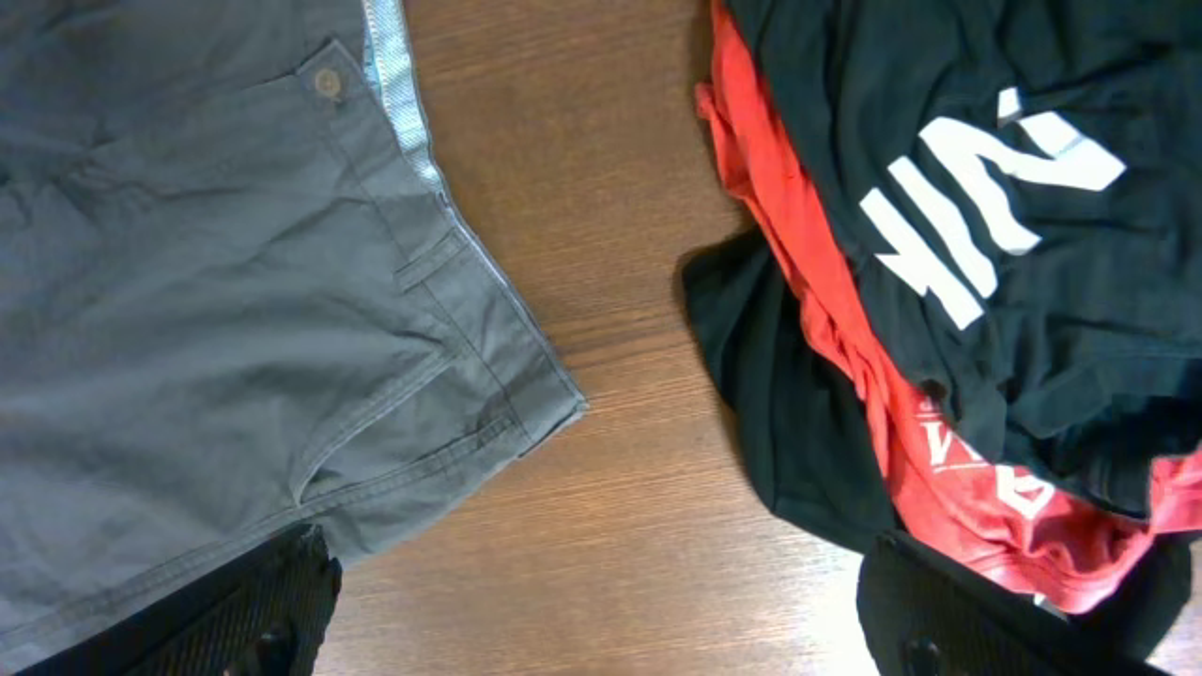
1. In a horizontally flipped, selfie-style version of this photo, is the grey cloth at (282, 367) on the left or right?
right
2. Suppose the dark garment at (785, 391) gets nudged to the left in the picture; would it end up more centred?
yes
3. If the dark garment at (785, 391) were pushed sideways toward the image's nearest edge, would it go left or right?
right
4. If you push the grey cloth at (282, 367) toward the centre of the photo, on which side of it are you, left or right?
left
